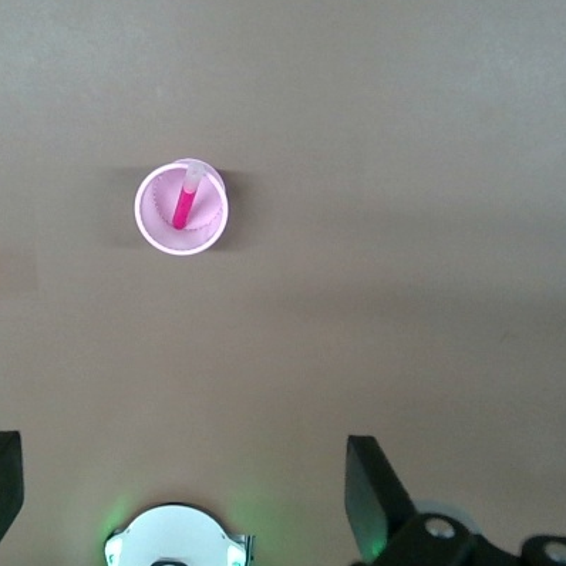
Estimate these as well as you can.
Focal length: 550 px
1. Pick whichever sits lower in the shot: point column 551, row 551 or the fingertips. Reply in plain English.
In the shot, point column 551, row 551 appears lower than the fingertips.
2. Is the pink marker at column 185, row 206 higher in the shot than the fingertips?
Yes.
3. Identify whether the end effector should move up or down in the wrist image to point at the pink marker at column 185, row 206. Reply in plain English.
Up.
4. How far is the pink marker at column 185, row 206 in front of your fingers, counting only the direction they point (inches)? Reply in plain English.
Estimated 17.1 inches.
